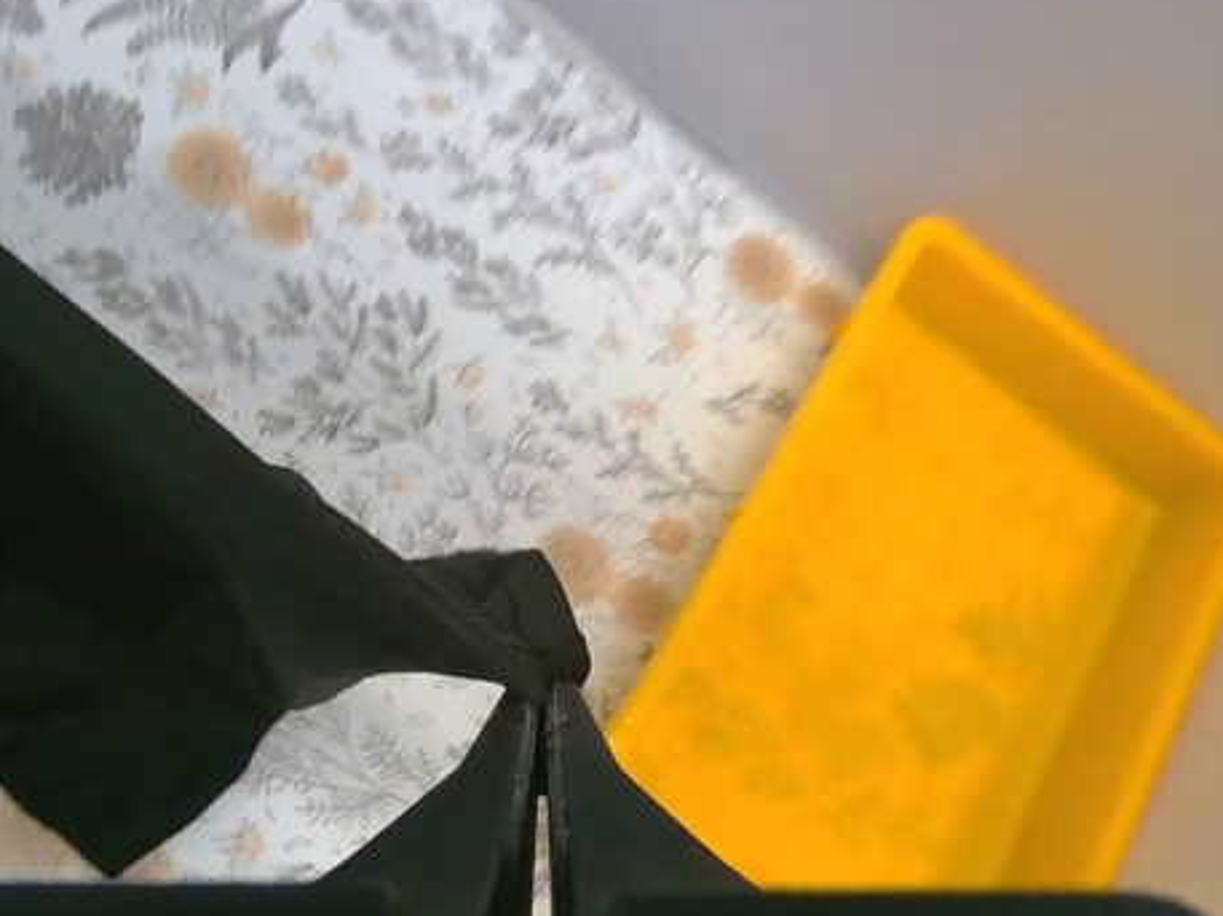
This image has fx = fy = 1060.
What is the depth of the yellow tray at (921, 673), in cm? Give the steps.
True size ≈ 24.8 cm
Opposite edges: (750, 493), (1171, 738)
Apparent size = √((1171 - 750)² + (738 - 493)²) = 487 px
Distance = focal length × true size / apparent size = 1060 × 24.8 / 487 = 54.0 cm
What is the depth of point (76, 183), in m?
0.493
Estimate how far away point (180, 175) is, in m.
0.507
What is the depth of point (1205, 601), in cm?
54.3
